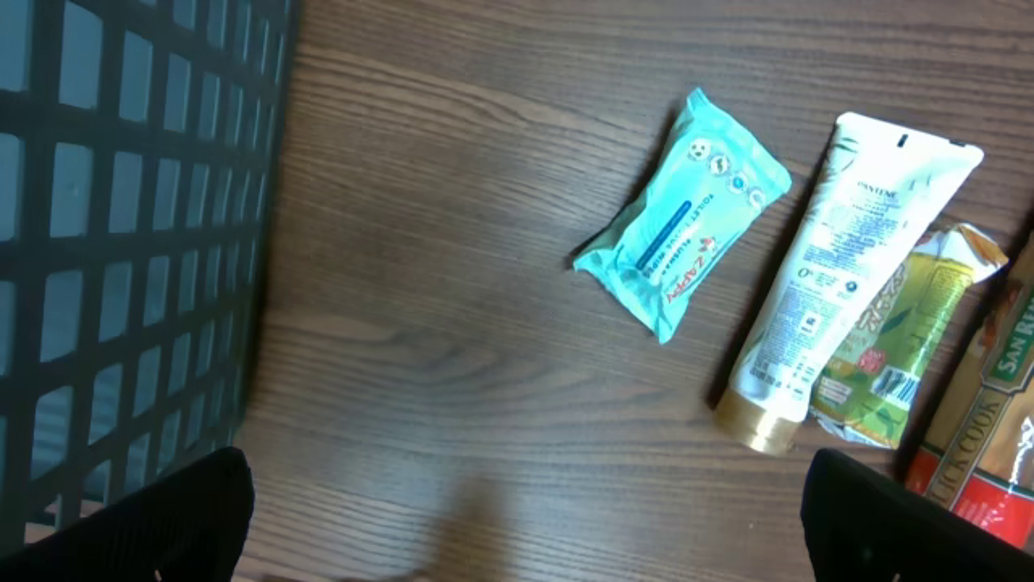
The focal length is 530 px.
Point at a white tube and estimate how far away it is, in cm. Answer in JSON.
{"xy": [895, 170], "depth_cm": 30.8}
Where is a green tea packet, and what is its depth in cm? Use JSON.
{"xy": [863, 395], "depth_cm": 30.3}
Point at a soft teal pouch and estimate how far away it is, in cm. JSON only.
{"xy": [651, 257], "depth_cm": 31.0}
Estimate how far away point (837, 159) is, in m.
0.320
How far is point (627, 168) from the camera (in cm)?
33.3
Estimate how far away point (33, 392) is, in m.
0.148
